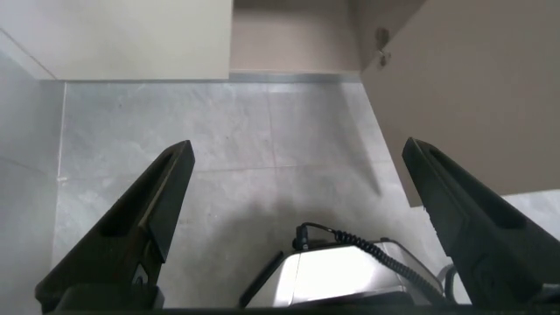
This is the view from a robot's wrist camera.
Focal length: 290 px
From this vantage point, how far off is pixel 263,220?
approx. 30 inches
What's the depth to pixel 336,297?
approx. 21 inches
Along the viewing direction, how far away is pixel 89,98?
approx. 29 inches
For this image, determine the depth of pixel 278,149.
approx. 33 inches
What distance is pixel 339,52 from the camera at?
approx. 31 inches
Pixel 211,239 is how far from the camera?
approx. 29 inches
